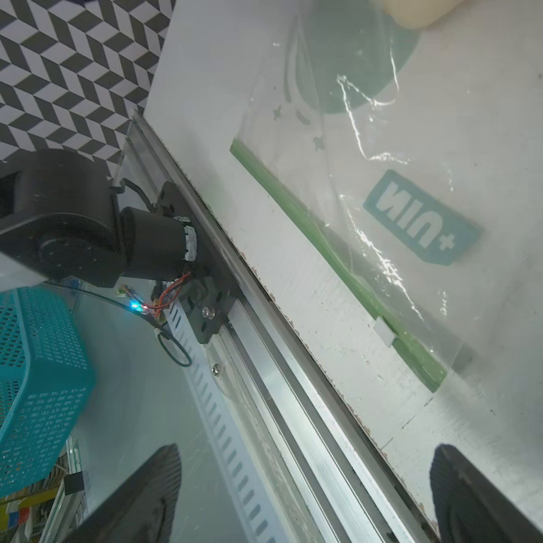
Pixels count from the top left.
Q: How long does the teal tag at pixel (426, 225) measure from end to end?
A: 5.9 cm
